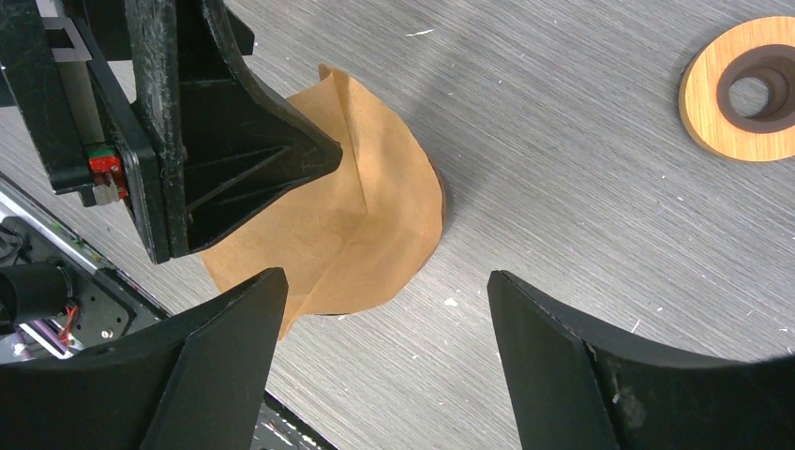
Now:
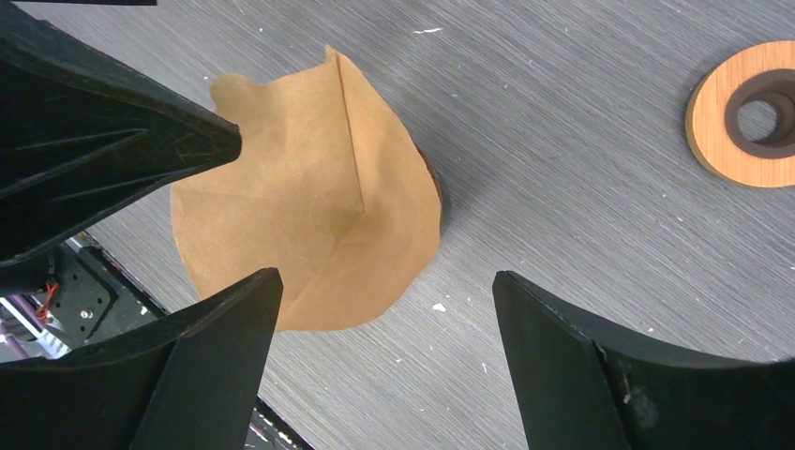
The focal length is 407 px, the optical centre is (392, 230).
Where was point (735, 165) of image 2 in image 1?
[730, 142]
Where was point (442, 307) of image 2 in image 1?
[453, 301]
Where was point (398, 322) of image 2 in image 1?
[412, 320]
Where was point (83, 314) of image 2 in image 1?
[104, 334]
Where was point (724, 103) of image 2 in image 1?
[715, 82]
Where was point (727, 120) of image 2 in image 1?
[719, 98]
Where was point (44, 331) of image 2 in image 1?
[67, 353]
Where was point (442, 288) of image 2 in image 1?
[451, 283]
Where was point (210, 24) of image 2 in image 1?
hidden
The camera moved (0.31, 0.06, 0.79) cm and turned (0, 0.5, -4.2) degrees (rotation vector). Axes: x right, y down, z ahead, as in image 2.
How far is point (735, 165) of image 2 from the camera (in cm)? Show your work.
Match in image 1: (730, 142)
Lens distortion: small
Without the rotation = (730, 142) rotated by (0, -0.5, 4.2) degrees = (730, 167)
Shift in x = 730 - 735 = -5 px, too small to triangulate
Depth ~ 28.5 cm
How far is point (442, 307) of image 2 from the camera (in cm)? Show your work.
Match in image 1: (453, 301)
Lens distortion: small
Without the rotation = (453, 301) rotated by (0, -0.5, 4.2) degrees = (444, 305)
Shift in x = 444 - 442 = 2 px, too small to triangulate
Depth ~ 36.0 cm
